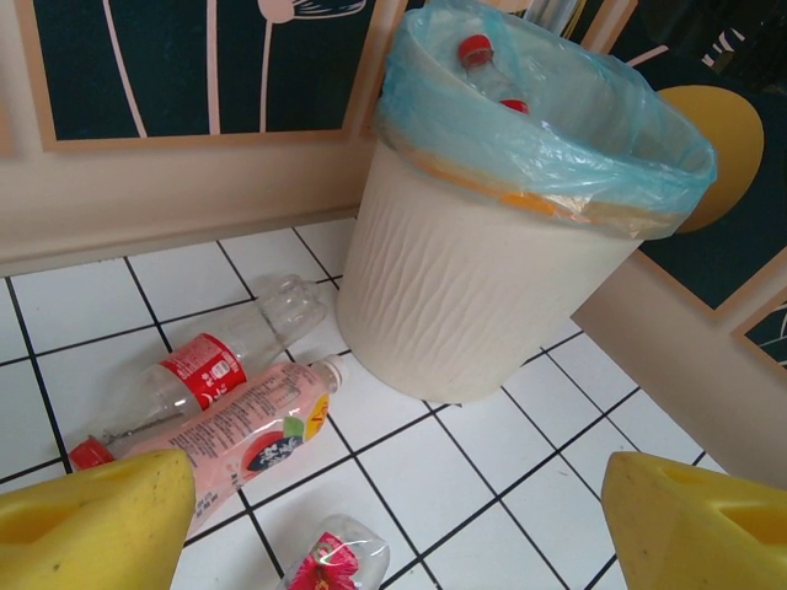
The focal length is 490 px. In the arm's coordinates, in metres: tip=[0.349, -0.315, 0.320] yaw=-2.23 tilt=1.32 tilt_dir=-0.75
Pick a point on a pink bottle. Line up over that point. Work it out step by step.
Pink bottle: at (246, 424)
Where the gripper would land: below the picture
Gap right in the picture ≈ -0.031 m
Gap up in the picture ≈ 0.156 m
Picture right, in the arm's axes = (cos(yaw), sin(yaw)) = (cos(-2.23), sin(-2.23)) = (-0.612, -0.790)
Picture up, in the arm's axes = (-sin(yaw), cos(yaw)) = (0.790, -0.612)
Move = gap right · picture right + gap up · picture up = -0.031 · (-0.612, -0.790) + 0.156 · (0.790, -0.612) = (0.142, -0.071) m
Goal = tip + move = (0.349, -0.315) + (0.142, -0.071) = (0.491, -0.386) m
Length of the move = √(0.142² + (-0.071)²) = 0.159 m
Lined up already (within 0.02 m)? 0.159 ≥ 0.02, so no
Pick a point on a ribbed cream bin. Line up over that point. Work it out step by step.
Ribbed cream bin: at (467, 283)
Where the gripper would land: below the picture
Gap right in the picture ≈ 0.104 m
Gap up in the picture ≈ 0.241 m
Picture right, in the arm's axes = (cos(yaw), sin(yaw)) = (cos(-2.23), sin(-2.23)) = (-0.612, -0.790)
Picture up, in the arm's axes = (-sin(yaw), cos(yaw)) = (0.790, -0.612)
Move = gap right · picture right + gap up · picture up = 0.104 · (-0.612, -0.790) + 0.241 · (0.790, -0.612) = (0.127, -0.230) m
Goal = tip + move = (0.349, -0.315) + (0.127, -0.230) = (0.476, -0.545) m
Length of the move = √(0.127² + (-0.230)²) = 0.263 m
Lined up already (within 0.02 m)? 0.263 ≥ 0.02, so no
